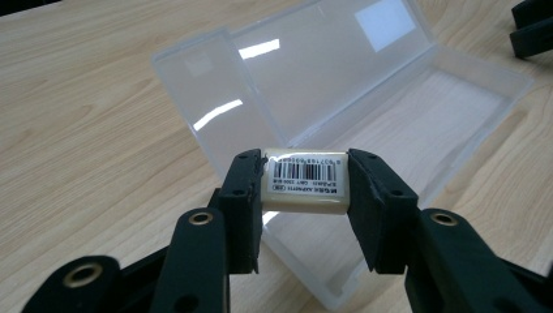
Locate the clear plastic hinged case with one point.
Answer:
(418, 123)

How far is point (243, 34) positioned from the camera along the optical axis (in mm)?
153

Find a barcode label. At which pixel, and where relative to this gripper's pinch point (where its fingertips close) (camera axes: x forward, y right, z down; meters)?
(304, 187), offset (-0.019, 0.000, 0.003)

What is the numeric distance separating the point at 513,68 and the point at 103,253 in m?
0.33

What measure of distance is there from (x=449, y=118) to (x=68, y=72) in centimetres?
31.7

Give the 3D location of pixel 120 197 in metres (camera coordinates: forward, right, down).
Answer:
(0.165, -0.092, 0.024)

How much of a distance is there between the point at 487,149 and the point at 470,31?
0.547ft

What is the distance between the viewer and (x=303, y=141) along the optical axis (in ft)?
0.56

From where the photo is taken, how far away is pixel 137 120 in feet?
0.68

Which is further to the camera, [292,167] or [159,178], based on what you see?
[159,178]

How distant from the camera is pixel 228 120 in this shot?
14.5 cm

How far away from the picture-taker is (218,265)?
55mm

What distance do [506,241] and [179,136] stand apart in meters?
0.20

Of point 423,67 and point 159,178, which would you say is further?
point 423,67

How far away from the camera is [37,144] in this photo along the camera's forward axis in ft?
0.64

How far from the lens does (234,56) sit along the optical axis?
14.6 centimetres

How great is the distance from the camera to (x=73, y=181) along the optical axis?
173mm

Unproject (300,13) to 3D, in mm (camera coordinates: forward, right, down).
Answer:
(174, 15, -88)

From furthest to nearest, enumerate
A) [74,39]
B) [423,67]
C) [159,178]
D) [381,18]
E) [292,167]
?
1. [74,39]
2. [423,67]
3. [381,18]
4. [159,178]
5. [292,167]
